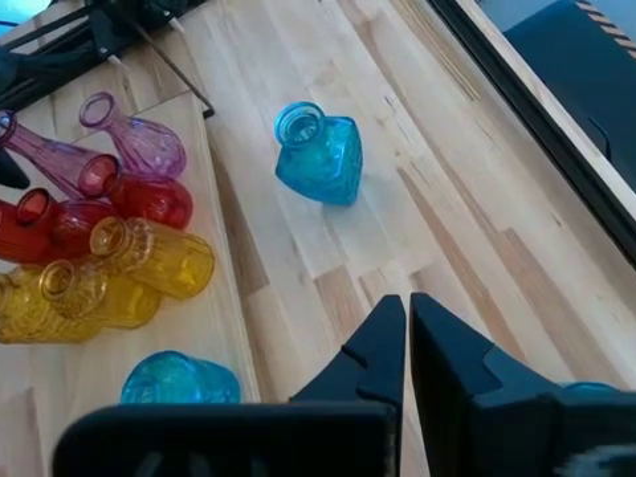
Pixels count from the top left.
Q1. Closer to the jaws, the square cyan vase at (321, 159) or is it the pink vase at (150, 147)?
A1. The square cyan vase is closer.

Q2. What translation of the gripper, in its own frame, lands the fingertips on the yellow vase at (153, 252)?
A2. Go 7.5 inches left, 3.2 inches down and 9.5 inches forward.

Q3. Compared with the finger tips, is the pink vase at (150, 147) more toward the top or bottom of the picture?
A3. The pink vase at (150, 147) is closer to the top edge than the finger tips.

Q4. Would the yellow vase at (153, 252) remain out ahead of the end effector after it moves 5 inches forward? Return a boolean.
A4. true

